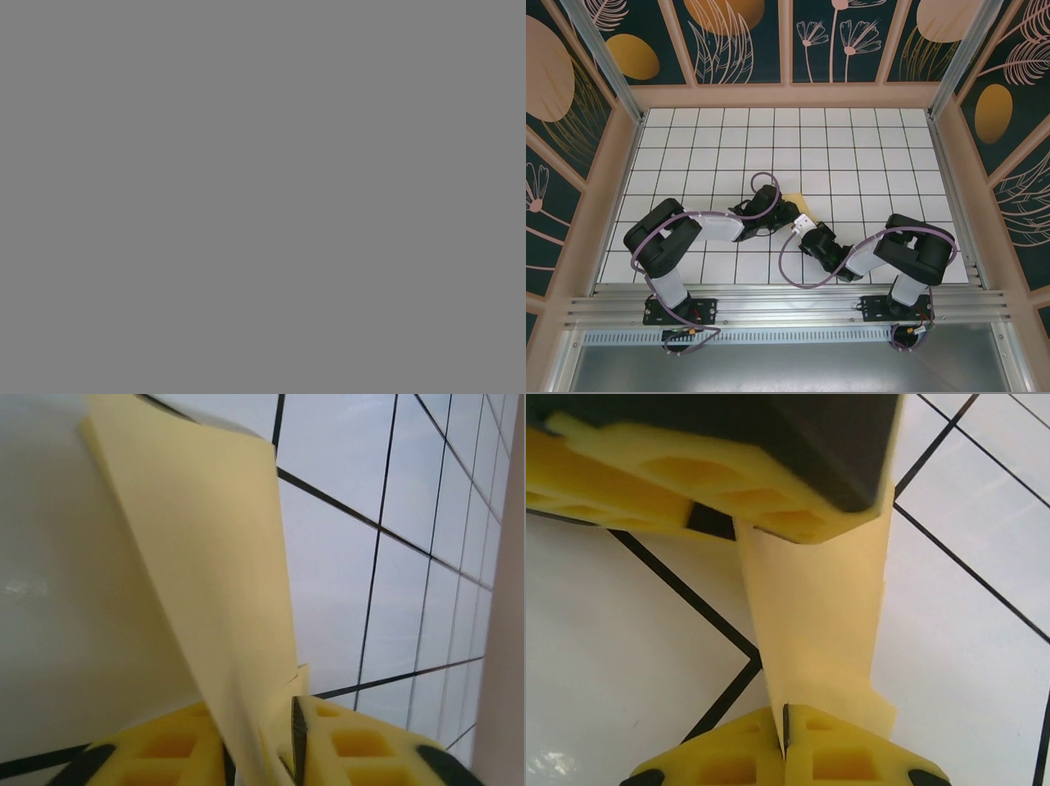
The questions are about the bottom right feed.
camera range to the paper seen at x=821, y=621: 12.7 centimeters
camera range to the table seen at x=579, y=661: 9.4 centimeters
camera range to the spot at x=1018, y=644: 16.5 centimeters
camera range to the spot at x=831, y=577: 13.7 centimeters
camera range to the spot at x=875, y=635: 13.6 centimeters
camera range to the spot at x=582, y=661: 9.4 centimeters
